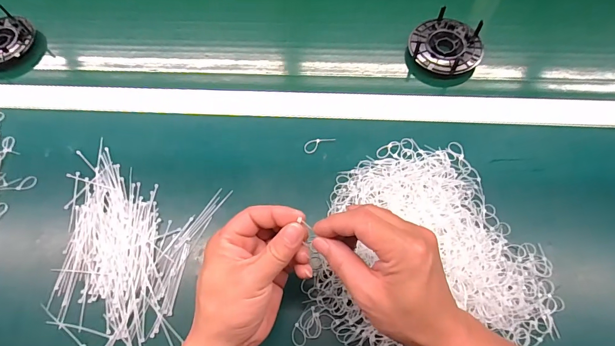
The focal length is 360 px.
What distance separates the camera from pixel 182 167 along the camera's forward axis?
464mm

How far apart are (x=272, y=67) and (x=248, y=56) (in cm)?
4.4

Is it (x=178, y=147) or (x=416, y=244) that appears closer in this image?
(x=416, y=244)

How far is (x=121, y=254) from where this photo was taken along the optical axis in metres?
0.415

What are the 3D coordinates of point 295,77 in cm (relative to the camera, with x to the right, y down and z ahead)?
(-1.7, -14.1, 52.2)

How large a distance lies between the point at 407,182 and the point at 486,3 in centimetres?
64.3

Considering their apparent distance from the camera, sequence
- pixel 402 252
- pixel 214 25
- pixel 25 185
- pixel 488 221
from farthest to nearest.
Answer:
pixel 214 25, pixel 25 185, pixel 488 221, pixel 402 252

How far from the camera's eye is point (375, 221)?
260mm

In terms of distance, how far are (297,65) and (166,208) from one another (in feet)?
0.896

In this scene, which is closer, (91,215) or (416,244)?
(416,244)

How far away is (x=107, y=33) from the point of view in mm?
567

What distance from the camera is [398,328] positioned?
258mm

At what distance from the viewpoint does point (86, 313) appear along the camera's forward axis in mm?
395

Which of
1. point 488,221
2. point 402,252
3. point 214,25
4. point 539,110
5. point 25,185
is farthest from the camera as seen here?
point 539,110

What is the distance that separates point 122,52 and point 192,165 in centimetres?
23.9

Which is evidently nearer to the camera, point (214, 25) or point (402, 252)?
point (402, 252)

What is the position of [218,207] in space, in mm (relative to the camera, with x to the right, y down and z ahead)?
(-110, 43, 439)

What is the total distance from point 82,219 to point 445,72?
0.511 meters

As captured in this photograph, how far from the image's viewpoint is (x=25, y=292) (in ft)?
1.344

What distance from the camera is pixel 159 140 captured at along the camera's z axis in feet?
1.586

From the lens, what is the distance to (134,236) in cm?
42.4

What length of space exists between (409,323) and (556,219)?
0.905ft

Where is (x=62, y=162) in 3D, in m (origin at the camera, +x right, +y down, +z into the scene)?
(-0.325, -0.014, 0.473)
